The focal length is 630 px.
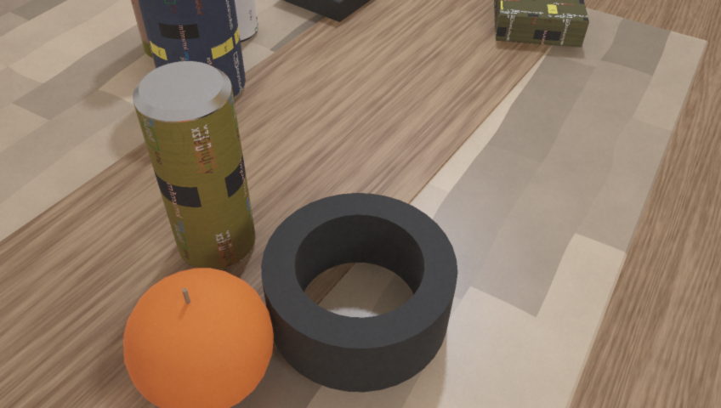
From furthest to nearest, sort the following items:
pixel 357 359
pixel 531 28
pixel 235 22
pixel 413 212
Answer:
pixel 531 28
pixel 235 22
pixel 413 212
pixel 357 359

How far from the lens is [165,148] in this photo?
1.122 ft

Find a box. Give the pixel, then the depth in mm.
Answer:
(542,21), 604 mm

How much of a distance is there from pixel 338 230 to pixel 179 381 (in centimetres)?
13.9

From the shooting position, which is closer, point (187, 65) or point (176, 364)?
point (176, 364)

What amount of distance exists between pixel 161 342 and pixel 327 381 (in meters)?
0.100

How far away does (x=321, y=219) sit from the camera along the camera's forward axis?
15.42 inches

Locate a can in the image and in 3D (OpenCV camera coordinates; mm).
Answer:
(197, 161), at (-90, -23, 349)

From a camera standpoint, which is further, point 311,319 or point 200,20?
point 200,20

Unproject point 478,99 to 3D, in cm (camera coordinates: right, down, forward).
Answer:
(10.4, -9.3, 55.9)

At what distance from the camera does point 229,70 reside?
52.7 centimetres

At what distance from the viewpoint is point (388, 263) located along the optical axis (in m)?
0.421

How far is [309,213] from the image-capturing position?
395mm

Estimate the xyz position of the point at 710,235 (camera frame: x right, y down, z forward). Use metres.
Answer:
(0.869, 0.077, 1.567)

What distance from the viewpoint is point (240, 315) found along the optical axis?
32.2 centimetres

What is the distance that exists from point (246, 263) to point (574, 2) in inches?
16.66

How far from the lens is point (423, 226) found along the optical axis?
0.389 m

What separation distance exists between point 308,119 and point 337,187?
8.6cm

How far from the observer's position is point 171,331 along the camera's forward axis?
1.014ft
